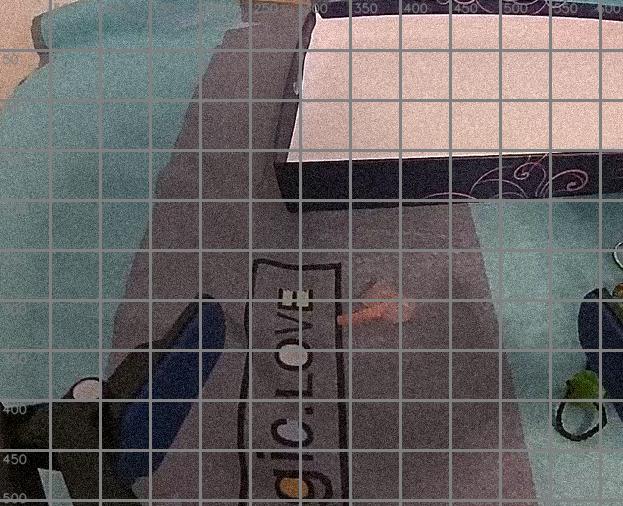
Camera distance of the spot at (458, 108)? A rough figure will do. 244mm.
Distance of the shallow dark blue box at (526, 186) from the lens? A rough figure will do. 190mm.
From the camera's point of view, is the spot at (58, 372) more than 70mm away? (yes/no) Yes.
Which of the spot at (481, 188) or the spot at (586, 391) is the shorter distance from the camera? The spot at (586, 391).
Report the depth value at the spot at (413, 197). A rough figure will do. 201mm.
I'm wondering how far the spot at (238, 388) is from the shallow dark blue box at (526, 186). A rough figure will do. 157mm.
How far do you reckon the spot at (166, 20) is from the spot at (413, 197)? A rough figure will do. 340mm.
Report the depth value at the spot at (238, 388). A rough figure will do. 166mm.
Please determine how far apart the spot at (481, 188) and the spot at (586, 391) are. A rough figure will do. 105mm.
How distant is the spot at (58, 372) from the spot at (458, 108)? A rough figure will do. 263mm.
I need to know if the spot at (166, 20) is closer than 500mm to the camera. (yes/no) Yes.
